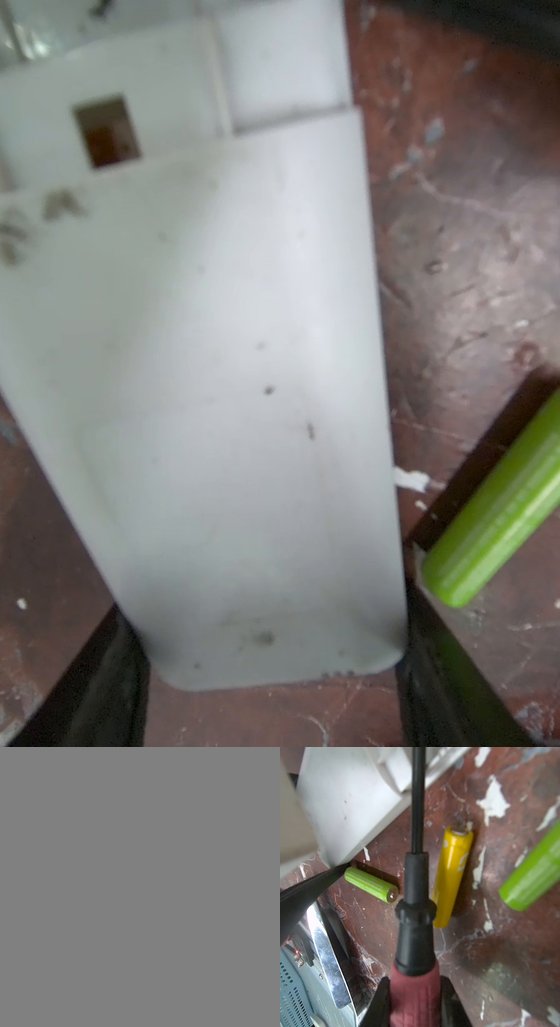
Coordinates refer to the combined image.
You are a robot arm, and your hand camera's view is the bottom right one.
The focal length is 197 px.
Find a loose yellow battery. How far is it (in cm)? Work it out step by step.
Pixel: (452, 875)
Endpoints: (436, 873), (461, 878)
Size in the image = √((461 − 436)² + (878 − 873)²) = 25 px
True size ≈ 1.0 cm
Distance = focal length × true size / size in the image = 197 × 1.0 / 25 = 7.9 cm
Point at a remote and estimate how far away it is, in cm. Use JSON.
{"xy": [352, 788], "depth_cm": 8.5}
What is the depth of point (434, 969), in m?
0.076
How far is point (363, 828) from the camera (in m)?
0.094
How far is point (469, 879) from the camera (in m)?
0.082
